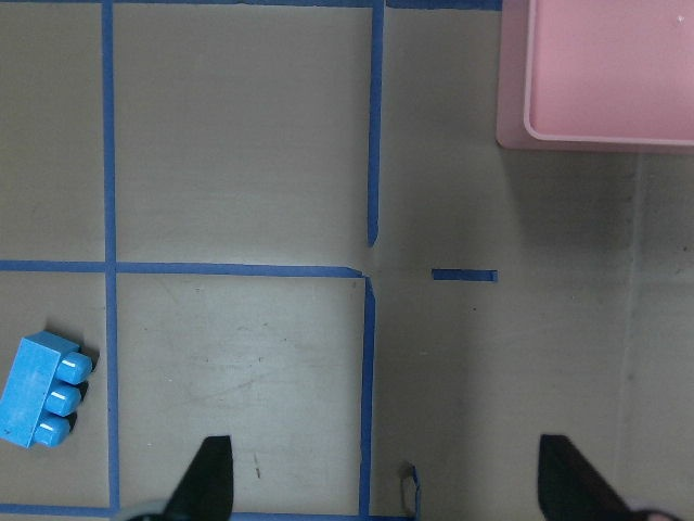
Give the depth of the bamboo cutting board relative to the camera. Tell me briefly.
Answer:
I can't answer that: there isn't a bamboo cutting board in the photo.
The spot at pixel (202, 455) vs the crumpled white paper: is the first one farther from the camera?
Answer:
I can't spot any crumpled white paper.
